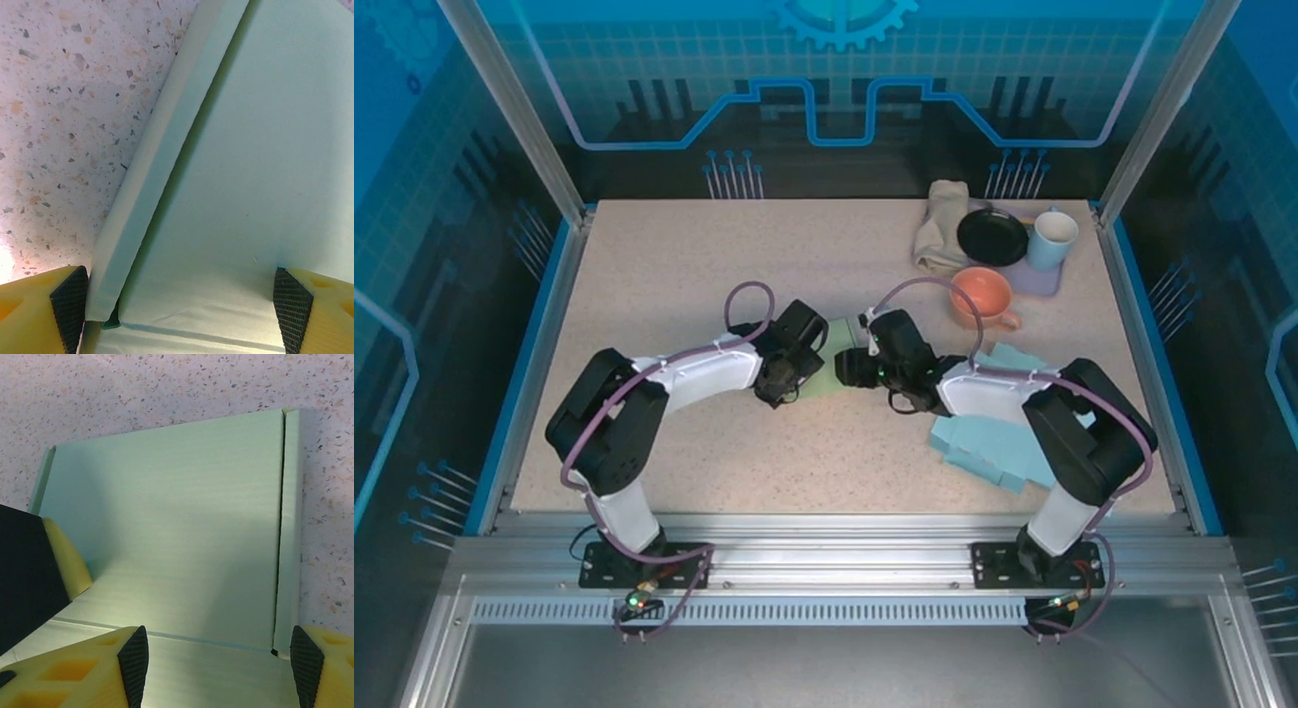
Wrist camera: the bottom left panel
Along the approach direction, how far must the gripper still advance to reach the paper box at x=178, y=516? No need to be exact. 6 centimetres.
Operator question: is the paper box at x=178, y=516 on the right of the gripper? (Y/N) N.
